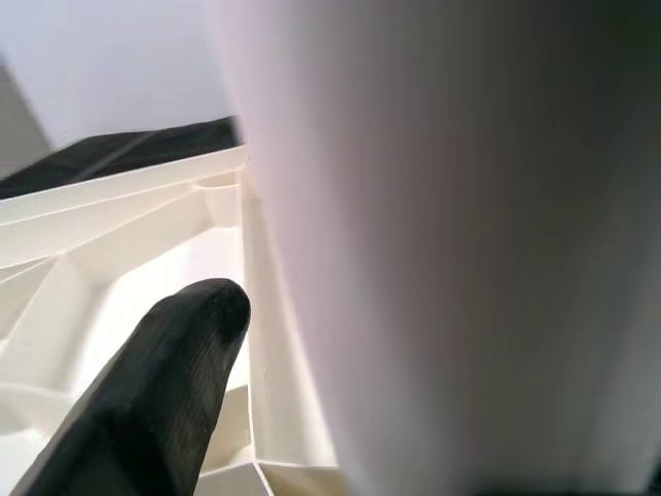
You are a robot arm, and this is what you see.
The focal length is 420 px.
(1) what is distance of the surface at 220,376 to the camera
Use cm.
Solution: 8.9 cm
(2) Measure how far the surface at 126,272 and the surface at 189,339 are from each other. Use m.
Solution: 0.220 m
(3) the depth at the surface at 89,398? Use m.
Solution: 0.073 m
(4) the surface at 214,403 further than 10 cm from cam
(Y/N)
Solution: N
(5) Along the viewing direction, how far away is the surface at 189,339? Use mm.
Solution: 71 mm
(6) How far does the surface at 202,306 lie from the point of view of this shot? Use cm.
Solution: 8.2 cm
